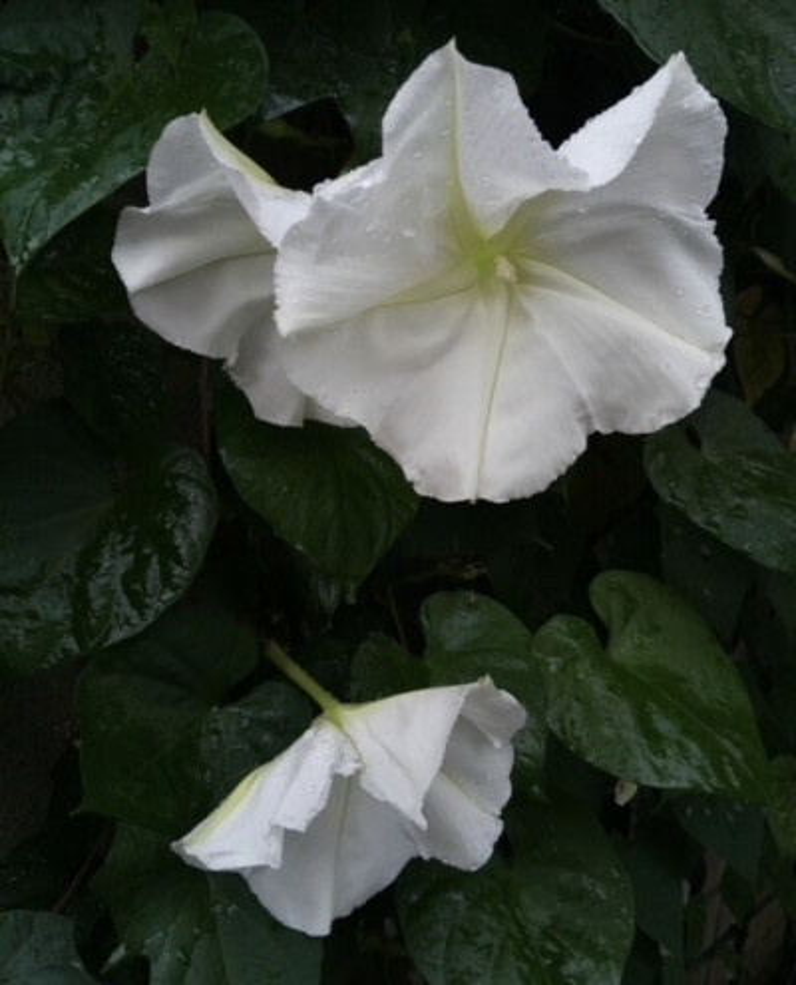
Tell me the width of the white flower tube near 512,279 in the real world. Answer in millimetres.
Looks like 115 millimetres.
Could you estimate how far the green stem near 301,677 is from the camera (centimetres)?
62 centimetres.
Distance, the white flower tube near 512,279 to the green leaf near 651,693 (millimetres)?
Roughly 156 millimetres in a straight line.
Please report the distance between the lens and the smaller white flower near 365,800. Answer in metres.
Looks like 0.56 metres.
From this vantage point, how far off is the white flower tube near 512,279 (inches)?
It's roughly 20 inches from the lens.
